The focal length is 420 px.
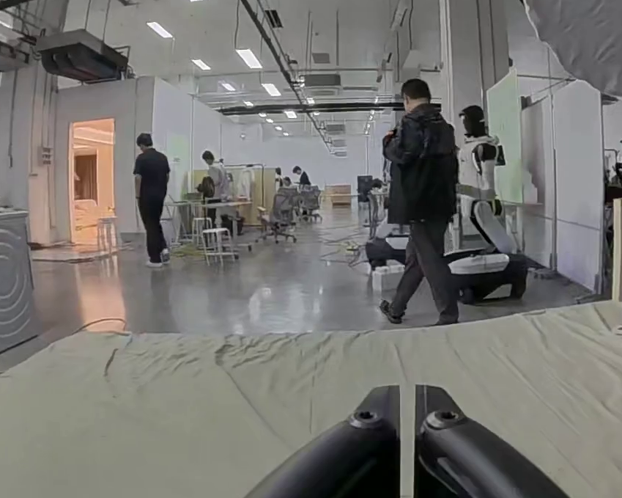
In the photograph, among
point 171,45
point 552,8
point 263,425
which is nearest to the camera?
point 263,425

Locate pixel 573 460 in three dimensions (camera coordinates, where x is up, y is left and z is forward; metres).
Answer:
(-0.364, -0.404, 0.537)

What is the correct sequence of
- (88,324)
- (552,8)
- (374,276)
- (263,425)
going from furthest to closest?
(374,276), (88,324), (552,8), (263,425)

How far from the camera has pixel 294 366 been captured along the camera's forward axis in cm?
107.0

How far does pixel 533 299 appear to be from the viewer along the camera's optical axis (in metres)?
2.896

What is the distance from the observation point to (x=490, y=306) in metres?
2.849

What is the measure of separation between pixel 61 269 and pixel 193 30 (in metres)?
5.094

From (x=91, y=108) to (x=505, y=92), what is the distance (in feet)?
22.874

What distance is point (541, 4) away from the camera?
44.40 inches

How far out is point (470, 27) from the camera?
5.542 metres

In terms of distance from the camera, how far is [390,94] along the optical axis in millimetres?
7817

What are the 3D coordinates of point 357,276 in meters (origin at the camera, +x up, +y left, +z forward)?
(-0.294, -0.486, 4.369)

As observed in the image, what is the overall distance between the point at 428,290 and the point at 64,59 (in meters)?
6.674

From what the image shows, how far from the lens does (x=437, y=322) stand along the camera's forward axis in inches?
106.15

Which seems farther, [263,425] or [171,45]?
[171,45]

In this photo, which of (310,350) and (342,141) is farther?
(342,141)

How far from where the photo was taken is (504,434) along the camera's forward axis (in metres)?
0.655

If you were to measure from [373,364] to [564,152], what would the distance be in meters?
3.097

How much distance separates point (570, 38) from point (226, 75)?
7611mm

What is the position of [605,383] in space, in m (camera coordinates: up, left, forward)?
(-0.322, -0.630, 0.737)

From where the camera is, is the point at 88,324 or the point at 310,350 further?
the point at 88,324

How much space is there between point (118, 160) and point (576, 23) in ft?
24.377

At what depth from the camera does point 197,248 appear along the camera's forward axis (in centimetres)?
621.1
